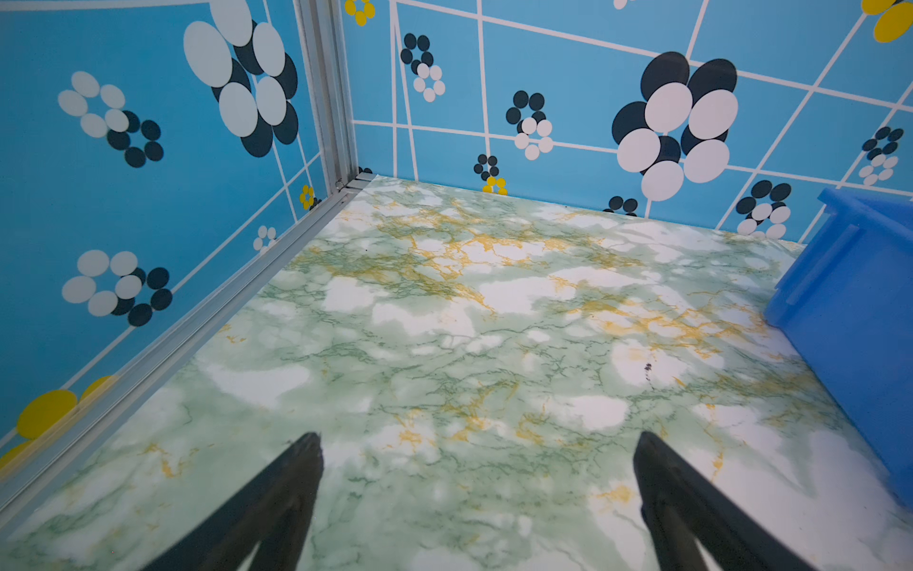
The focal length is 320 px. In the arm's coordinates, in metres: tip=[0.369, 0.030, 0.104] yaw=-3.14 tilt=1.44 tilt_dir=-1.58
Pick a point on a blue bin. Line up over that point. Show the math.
Blue bin: pixel (841, 304)
Spot straight below the gripper: (453, 564)
Error right in the image ≈ 0.281 m
Error up in the image ≈ 0.129 m
Image right, in the arm's axes = (cos(yaw), sin(yaw)) = (cos(-3.14), sin(-3.14)) = (-1.000, -0.002)
Image up, in the arm's axes = (-sin(yaw), cos(yaw)) = (0.002, -1.000)
Move = error right · image right + error up · image up = 0.281 · (-1.000, -0.002) + 0.129 · (0.002, -1.000) = (-0.281, -0.130) m
Goal = tip + move = (0.369, 0.030) + (-0.281, -0.130) = (0.088, -0.100) m
Distance to move = √((-0.281)² + (-0.130)²) = 0.310 m
Lined up to begin with (within 0.02 m)? 0.310 ≥ 0.02, so no
